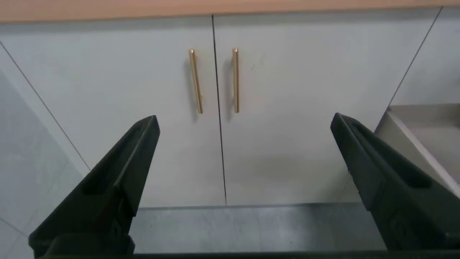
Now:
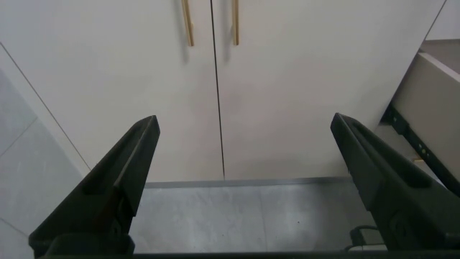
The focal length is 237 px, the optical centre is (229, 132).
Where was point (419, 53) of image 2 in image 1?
[388, 112]
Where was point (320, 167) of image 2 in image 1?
[310, 195]
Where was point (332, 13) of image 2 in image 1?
[315, 87]
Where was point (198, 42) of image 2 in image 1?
[205, 107]
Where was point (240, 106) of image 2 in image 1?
[240, 151]
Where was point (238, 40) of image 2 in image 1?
[238, 108]
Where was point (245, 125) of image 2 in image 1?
[244, 164]
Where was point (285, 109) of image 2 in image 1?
[278, 153]
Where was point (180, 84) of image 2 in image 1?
[190, 135]
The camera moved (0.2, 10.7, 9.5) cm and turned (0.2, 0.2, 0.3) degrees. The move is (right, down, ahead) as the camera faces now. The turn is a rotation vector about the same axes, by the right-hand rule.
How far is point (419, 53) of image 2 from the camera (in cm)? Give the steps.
Match in image 1: (388, 112)
Lens distortion: small
With the camera's turn undone = (388, 112) rotated by (-0.2, -0.2, -0.3) degrees = (387, 112)
Parallax in y = 112 - 53 = 59 px
Pixels from centre = 112 - 132 = -20 px
Depth = (focal length × move down - pixels from centre × move ahead) / parallax = (237 × 10.7 - (-20) × 9.5) / 59 = (2535.9 - (-190)) / 59 = 2725.9 / 59 = 46.2 cm
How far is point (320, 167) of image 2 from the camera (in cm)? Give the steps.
Match in image 1: (310, 195)
Lens distortion: small
With the camera's turn undone = (310, 195) rotated by (-0.2, -0.2, -0.3) degrees = (309, 195)
Parallax in y = 195 - 167 = 28 px
Pixels from centre = 195 - 132 = 63 px
Depth = (focal length × move down - pixels from centre × move ahead) / parallax = (237 × 10.7 - 63 × 9.5) / 28 = (2535.9 - 598.5) / 28 = 1937.4 / 28 = 69.2 cm
